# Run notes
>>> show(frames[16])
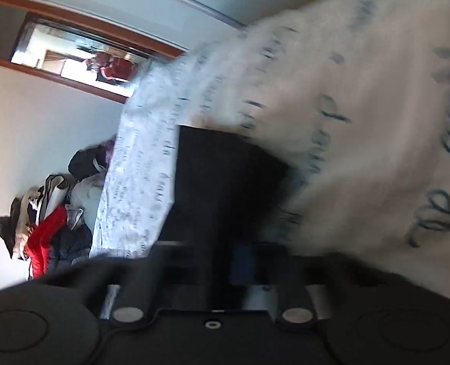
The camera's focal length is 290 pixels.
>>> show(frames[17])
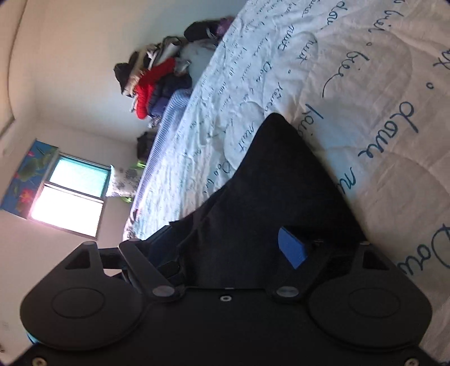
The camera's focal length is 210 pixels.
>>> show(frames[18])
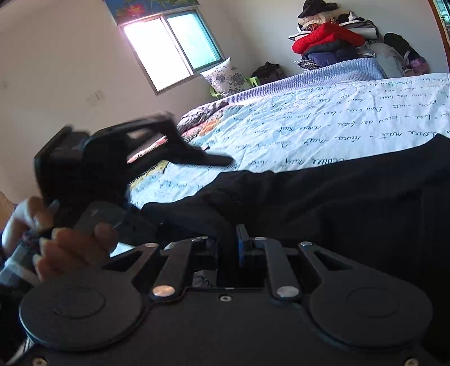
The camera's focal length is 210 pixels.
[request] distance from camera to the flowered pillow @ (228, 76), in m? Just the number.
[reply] 2.23
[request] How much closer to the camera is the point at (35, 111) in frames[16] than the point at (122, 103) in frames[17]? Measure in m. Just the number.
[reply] 0.45
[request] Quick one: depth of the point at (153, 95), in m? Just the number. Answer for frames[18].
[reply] 2.03
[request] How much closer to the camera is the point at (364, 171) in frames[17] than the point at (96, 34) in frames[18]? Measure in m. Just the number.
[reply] 1.38
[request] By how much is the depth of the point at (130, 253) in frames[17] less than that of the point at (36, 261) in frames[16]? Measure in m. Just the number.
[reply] 1.70
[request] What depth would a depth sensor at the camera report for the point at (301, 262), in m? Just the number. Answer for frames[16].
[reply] 0.09
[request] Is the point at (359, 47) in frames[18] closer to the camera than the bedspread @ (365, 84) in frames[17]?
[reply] No.
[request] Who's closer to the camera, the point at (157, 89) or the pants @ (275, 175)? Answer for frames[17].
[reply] pants @ (275, 175)
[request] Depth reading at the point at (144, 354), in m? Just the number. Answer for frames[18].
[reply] 0.03
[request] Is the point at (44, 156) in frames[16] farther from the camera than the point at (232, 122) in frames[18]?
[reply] Yes.
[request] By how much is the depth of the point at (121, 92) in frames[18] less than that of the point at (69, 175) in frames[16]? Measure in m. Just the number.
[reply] 0.61
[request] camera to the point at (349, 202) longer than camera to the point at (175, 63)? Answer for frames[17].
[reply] No.
